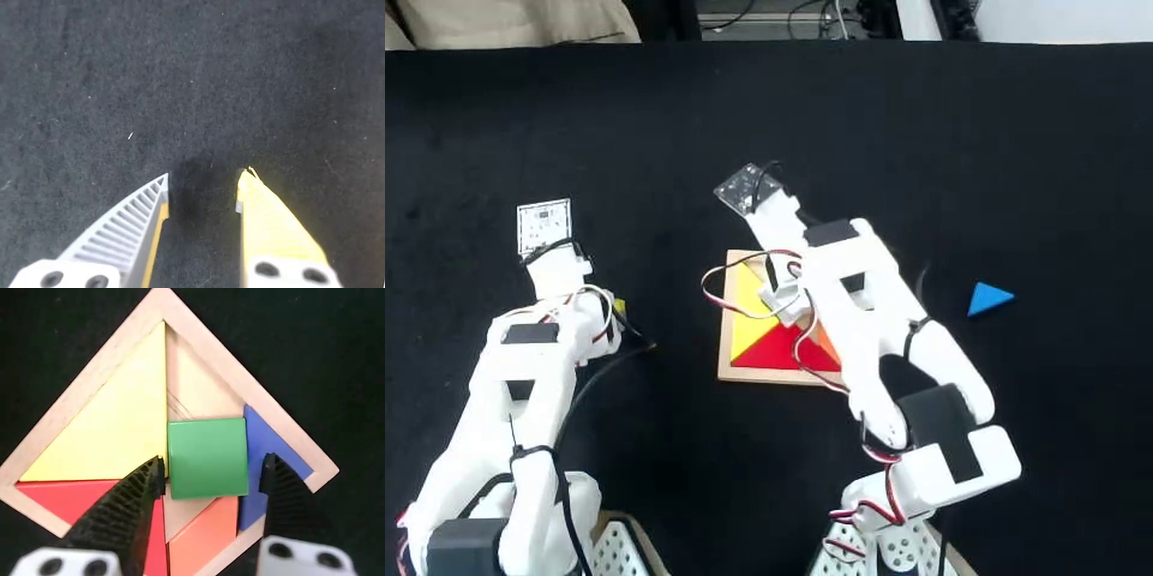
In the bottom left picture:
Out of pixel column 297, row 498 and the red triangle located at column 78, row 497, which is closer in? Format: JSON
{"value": "pixel column 297, row 498"}

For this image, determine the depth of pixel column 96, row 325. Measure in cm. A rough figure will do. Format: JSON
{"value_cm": 12}

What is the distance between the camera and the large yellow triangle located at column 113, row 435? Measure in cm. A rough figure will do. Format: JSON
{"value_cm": 12}

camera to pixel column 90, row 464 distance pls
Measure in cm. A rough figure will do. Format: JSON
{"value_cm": 13}

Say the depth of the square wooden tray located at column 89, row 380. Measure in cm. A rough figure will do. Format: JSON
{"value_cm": 12}

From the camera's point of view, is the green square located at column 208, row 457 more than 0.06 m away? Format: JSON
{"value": true}

